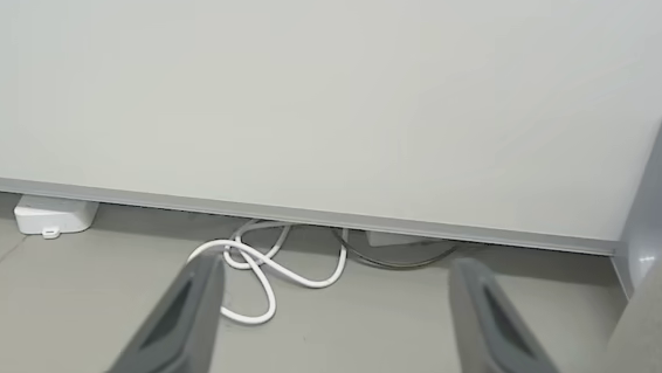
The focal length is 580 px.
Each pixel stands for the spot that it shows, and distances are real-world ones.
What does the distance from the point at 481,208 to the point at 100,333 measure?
430 mm

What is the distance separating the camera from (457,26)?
521 mm

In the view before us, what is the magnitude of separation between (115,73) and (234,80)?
0.426ft

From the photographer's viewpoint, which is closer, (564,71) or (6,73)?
(564,71)

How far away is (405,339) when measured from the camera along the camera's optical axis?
589 millimetres

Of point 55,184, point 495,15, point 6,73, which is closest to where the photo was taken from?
point 495,15

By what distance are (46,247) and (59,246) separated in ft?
0.050

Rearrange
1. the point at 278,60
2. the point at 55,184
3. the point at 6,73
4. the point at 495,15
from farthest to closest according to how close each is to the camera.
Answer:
the point at 55,184
the point at 6,73
the point at 278,60
the point at 495,15

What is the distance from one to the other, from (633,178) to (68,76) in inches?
23.36

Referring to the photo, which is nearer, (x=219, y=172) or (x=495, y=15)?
(x=495, y=15)

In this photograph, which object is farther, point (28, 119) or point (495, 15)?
point (28, 119)

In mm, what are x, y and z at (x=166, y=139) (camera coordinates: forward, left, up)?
(643, 182, 50)

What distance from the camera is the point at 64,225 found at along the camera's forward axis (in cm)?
74.7

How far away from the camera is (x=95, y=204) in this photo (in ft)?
2.567

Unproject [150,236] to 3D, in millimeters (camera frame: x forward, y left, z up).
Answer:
(745, 236, -66)

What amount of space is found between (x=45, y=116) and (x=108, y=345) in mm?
269

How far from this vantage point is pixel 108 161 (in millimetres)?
674

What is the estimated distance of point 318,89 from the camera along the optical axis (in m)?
0.578

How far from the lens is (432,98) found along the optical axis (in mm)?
561

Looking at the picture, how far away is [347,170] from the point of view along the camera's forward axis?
620 mm

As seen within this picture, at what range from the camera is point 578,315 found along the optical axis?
62.0cm

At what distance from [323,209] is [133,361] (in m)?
0.572

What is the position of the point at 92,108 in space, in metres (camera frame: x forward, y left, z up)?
(0.639, 0.261, 0.084)
